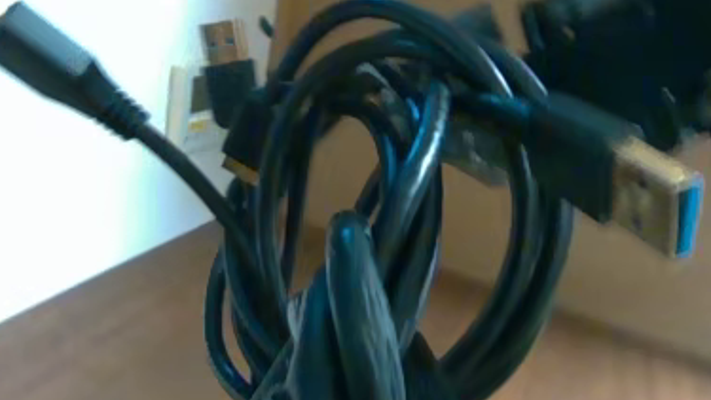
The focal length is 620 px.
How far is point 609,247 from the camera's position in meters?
0.855

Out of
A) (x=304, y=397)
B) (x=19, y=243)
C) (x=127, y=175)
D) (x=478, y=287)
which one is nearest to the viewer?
(x=304, y=397)

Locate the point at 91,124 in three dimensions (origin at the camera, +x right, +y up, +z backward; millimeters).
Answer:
(-302, 88, -707)

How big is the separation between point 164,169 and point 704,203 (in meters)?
0.717

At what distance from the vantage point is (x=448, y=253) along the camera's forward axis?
37.98 inches

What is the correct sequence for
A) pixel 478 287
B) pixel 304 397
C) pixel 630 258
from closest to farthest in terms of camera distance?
pixel 304 397 → pixel 630 258 → pixel 478 287

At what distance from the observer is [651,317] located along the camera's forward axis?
85.6cm

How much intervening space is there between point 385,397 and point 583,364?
777mm

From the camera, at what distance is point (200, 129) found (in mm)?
877

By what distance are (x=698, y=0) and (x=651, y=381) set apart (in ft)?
2.297

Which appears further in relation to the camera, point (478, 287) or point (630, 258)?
point (478, 287)

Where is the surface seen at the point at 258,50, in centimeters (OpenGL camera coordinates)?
(-15.4, 24.0, -97.2)

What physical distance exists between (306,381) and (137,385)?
1.987 feet

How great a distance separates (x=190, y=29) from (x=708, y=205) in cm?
71.5

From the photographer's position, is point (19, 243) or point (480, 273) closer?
point (19, 243)

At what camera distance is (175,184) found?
0.885 metres

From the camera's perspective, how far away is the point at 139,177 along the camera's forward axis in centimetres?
80.7

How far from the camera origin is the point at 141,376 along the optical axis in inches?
25.04

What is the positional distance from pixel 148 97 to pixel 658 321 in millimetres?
746

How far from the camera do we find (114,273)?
0.807m

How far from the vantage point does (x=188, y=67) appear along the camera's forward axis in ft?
2.701

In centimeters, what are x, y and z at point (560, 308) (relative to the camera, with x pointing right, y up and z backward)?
(29.9, -15.7, -90.7)
